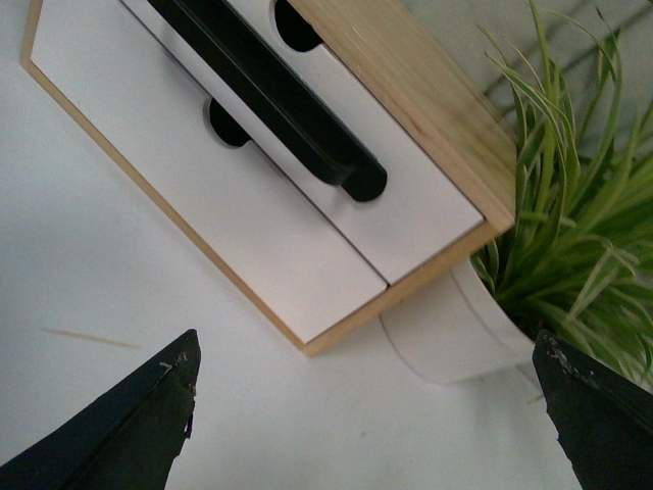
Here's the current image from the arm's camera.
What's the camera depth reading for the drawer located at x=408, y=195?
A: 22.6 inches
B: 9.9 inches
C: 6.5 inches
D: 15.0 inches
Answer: B
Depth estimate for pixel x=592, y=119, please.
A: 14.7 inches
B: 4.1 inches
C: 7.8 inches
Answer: A
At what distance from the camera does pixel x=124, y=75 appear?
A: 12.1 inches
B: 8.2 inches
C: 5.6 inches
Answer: A
